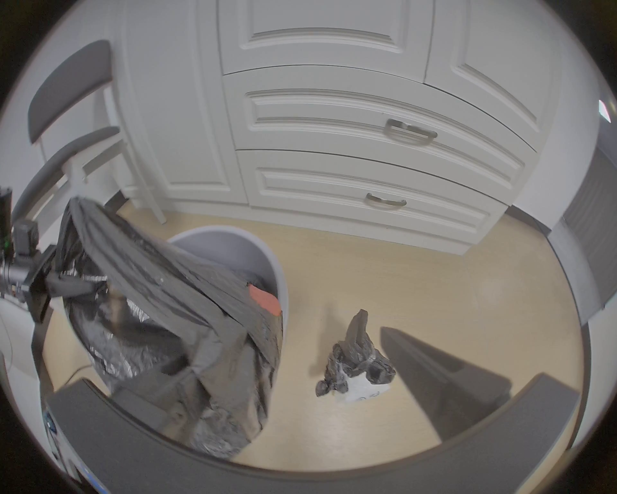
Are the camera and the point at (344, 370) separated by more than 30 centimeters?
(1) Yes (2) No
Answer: 2
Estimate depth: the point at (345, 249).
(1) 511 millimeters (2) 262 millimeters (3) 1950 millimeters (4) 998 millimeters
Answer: 1
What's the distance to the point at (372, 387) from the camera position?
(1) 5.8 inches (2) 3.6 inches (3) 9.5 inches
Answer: 3
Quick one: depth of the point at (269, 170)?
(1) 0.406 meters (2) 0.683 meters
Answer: 1
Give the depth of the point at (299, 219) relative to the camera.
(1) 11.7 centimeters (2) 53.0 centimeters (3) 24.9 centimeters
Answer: 2
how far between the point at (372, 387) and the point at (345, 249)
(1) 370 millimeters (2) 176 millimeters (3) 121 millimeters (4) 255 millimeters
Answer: 1
